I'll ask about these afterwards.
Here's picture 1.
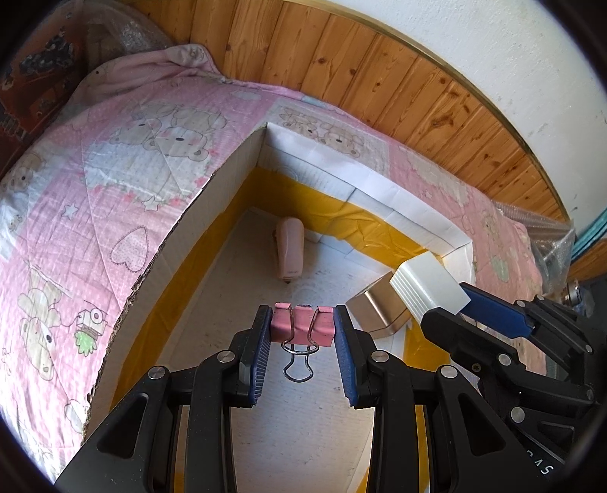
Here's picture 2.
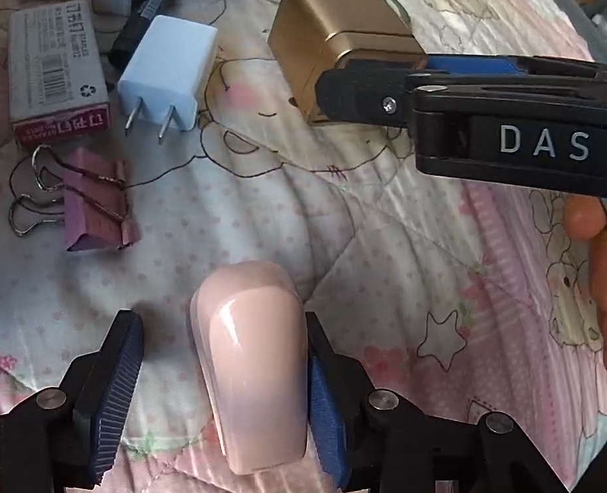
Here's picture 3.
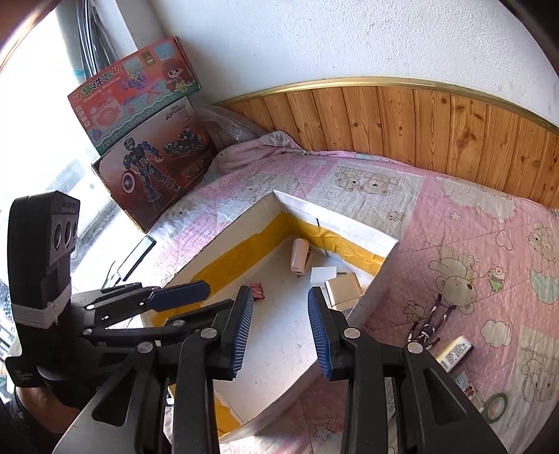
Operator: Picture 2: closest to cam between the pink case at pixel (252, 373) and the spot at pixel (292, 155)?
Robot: the pink case at pixel (252, 373)
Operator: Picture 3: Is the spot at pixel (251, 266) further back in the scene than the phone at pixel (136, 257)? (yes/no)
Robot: no
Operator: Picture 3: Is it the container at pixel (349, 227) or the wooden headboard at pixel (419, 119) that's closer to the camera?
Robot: the container
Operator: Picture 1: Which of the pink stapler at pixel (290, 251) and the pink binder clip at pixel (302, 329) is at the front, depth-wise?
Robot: the pink binder clip
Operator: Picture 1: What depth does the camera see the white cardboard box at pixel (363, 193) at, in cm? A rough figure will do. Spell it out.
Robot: nineteen centimetres
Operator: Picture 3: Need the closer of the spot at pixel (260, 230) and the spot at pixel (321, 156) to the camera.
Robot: the spot at pixel (260, 230)
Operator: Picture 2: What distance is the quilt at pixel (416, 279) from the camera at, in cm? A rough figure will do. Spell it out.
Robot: seventeen centimetres
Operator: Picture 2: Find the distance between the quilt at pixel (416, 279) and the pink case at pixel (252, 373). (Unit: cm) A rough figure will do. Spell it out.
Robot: ten centimetres
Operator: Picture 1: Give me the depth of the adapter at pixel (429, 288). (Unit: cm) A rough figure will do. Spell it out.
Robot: thirteen centimetres
